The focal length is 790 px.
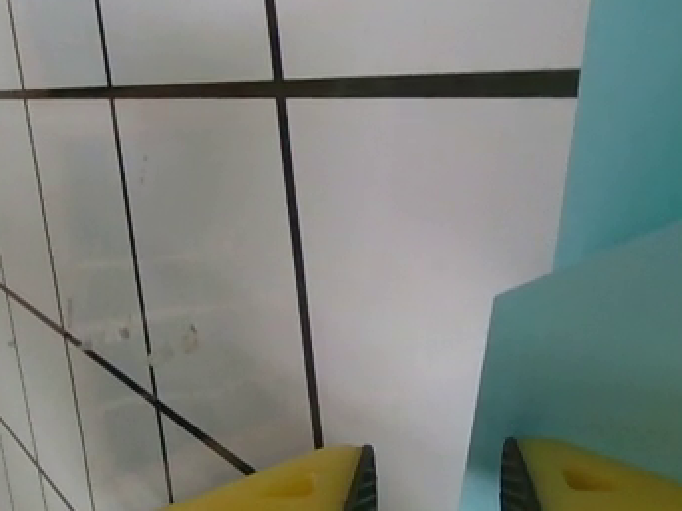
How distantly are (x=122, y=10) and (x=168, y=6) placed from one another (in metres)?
0.031

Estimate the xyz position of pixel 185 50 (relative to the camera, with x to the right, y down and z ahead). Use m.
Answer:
(-0.038, -0.050, 0.193)

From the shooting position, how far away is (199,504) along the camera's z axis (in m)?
0.078

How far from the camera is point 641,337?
0.256 feet

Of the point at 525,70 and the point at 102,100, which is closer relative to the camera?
the point at 525,70

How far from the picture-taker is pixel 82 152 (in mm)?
275

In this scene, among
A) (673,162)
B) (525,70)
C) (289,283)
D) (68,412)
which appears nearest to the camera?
(673,162)

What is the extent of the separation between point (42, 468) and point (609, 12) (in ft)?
1.421

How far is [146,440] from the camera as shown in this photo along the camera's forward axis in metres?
0.286

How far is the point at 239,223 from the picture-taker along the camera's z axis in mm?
189

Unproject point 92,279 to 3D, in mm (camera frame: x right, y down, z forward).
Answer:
(-89, 8, 297)

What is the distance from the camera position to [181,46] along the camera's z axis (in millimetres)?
194

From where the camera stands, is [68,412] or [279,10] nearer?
[279,10]

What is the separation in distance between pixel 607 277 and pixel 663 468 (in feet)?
0.066

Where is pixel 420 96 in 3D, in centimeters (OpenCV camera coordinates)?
(1.3, -2.6, 12.5)

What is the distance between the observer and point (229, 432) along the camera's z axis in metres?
0.222

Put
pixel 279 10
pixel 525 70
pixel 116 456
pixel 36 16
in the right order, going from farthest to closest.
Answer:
pixel 116 456, pixel 36 16, pixel 279 10, pixel 525 70

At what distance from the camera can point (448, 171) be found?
12.4 cm

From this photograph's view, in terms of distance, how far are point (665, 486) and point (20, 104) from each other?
0.314 meters

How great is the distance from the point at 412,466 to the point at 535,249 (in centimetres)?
5.8

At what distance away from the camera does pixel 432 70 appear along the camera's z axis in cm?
12.1

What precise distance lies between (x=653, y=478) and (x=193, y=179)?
15.1 cm

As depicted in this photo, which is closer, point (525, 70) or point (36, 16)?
point (525, 70)
